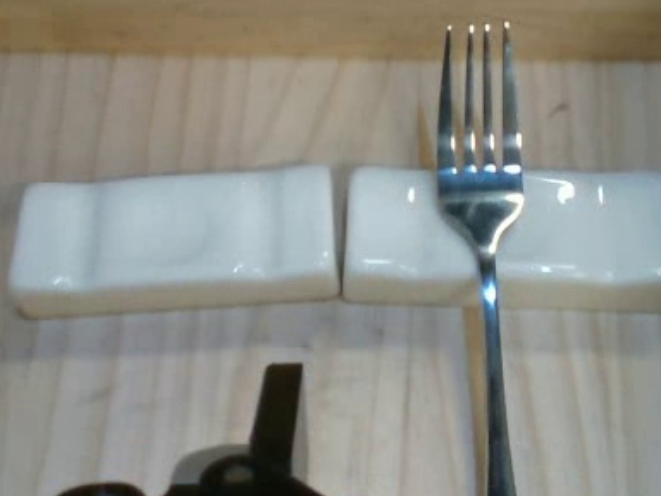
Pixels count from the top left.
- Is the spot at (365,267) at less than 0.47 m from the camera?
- Yes
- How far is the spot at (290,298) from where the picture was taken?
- 34.0 cm
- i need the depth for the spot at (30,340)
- 34.7 cm
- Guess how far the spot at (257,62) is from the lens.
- 37.8 cm
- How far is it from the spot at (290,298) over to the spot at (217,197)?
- 4.1 cm
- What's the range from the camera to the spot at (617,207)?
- 32.9 cm
